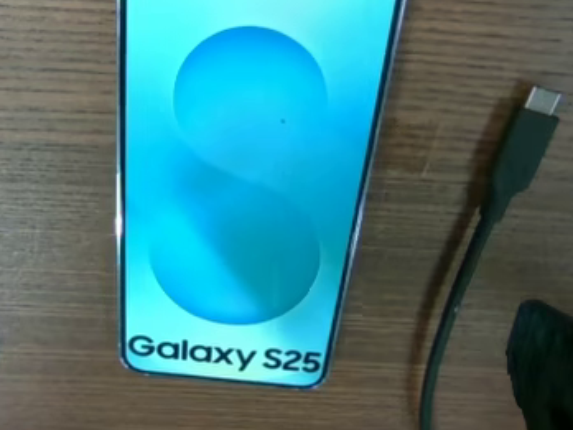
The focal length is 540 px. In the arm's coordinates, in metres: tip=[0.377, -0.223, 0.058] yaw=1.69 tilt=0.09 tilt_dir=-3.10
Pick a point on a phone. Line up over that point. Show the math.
Phone: pixel (257, 139)
Where the gripper would land: (253, 185)
Gap right in the picture ≈ 0.001 m
Gap up in the picture ≈ 0.014 m
Picture right, in the arm's axes = (cos(yaw), sin(yaw)) = (cos(1.69), sin(1.69)) = (-0.119, 0.993)
Picture up, in the arm's axes = (-sin(yaw), cos(yaw)) = (-0.993, -0.119)
Move = gap right × picture right + gap up × picture up = 0.001 × (-0.119, 0.993) + 0.014 × (-0.993, -0.119) = (-0.014, -0.001) m
Goal = tip + move = (0.377, -0.223) + (-0.014, -0.001) = (0.363, -0.224) m
Length of the move = √((-0.014)² + (-0.001)²) = 0.014 m
Lined up to begin with (within 0.02 m)? 0.014 < 0.02, so yes
